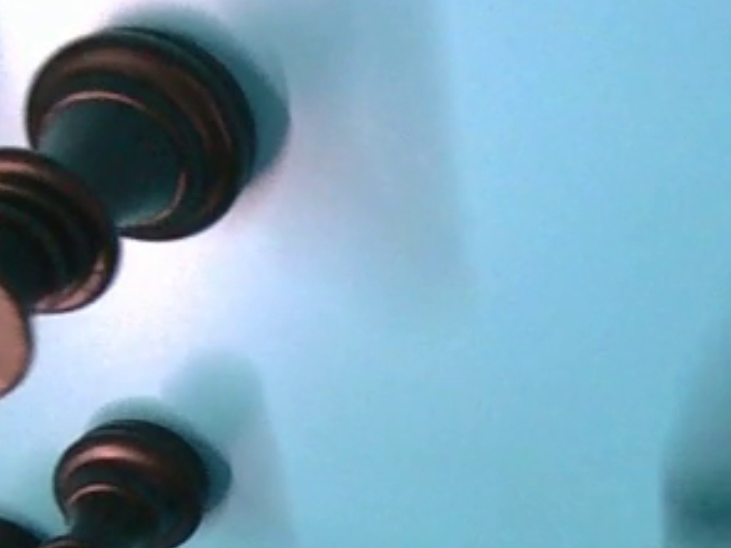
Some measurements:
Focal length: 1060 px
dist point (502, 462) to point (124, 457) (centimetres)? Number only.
3.9

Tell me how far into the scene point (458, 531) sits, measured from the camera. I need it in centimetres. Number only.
12.0

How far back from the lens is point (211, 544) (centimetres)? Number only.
12.8

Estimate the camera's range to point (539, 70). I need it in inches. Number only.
3.7

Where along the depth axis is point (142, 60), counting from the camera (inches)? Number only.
3.8

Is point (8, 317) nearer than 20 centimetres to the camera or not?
yes

